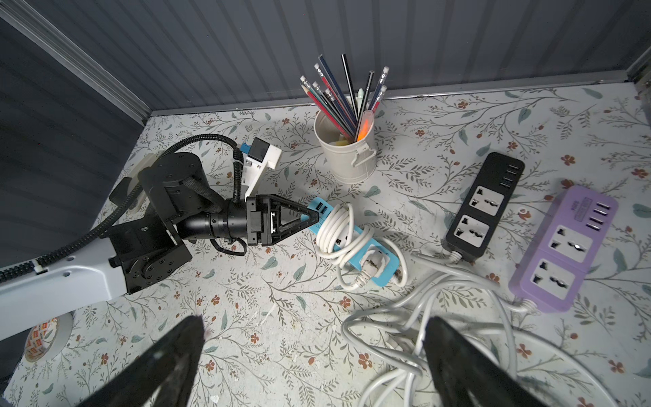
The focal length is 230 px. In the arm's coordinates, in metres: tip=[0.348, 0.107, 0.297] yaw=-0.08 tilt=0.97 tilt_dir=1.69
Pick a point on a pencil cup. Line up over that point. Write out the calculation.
Pencil cup: pixel (347, 158)
Where the gripper would land: (369, 328)
Gap right in the image ≈ -0.006 m
Gap up in the image ≈ 0.221 m
Image right, in the arm's axes = (cos(yaw), sin(yaw)) = (cos(-0.08), sin(-0.08)) = (0.997, -0.080)
Image up, in the arm's axes = (-sin(yaw), cos(yaw)) = (0.080, 0.997)
Move = gap right × image right + gap up × image up = -0.006 × (0.997, -0.080) + 0.221 × (0.080, 0.997) = (0.012, 0.221) m
Target = tip + move = (0.348, 0.107) + (0.012, 0.221) = (0.360, 0.328) m
Distance to move = √(0.012² + 0.221²) = 0.221 m
Lined up before the move (within 0.02 m)? 0.221 ≥ 0.02, so no
